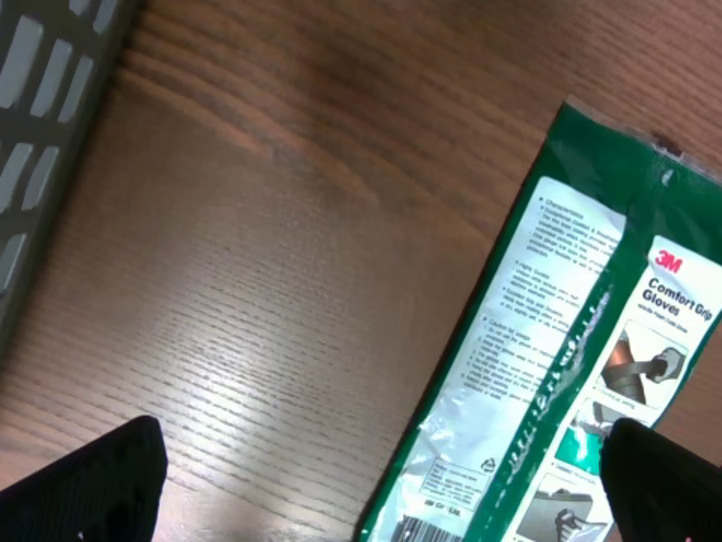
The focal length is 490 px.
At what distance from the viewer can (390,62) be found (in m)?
0.240

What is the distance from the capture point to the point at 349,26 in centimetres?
23.7

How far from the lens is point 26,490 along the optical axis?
0.066 m

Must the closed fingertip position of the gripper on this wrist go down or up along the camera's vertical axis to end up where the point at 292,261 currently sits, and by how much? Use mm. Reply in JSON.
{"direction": "up", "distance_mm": 39}

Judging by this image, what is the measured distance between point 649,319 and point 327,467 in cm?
19.1

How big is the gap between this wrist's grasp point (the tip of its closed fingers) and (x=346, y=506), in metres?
0.200

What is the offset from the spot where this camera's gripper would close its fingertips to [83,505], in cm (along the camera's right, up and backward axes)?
(-4.4, -0.1, 2.1)

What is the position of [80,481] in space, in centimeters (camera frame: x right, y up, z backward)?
(-4.1, -3.1, -7.3)

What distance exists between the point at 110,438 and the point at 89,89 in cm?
17.6

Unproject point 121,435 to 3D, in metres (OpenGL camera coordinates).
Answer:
(-0.041, -0.028, -0.085)

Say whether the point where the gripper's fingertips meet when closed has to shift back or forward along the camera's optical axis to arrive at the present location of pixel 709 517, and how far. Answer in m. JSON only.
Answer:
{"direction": "back", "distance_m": 0.036}

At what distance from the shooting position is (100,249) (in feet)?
0.795

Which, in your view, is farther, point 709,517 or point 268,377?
point 268,377

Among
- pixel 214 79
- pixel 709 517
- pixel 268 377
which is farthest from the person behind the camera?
pixel 268 377

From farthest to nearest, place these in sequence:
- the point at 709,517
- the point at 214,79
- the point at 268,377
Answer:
the point at 268,377 > the point at 214,79 > the point at 709,517

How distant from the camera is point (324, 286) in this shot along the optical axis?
25.3 cm

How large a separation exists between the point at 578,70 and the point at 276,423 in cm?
24.3

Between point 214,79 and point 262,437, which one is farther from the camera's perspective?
point 262,437

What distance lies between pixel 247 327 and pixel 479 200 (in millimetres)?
136

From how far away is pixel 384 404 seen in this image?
0.865 feet

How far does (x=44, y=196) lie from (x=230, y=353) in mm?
109

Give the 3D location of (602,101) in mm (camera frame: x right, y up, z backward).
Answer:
(127, 89, -251)

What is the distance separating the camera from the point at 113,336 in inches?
9.78

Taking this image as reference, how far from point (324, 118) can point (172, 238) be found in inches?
3.76

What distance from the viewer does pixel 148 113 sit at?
0.773 feet

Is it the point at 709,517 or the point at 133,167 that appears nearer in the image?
the point at 709,517

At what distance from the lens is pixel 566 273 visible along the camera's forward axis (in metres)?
0.250
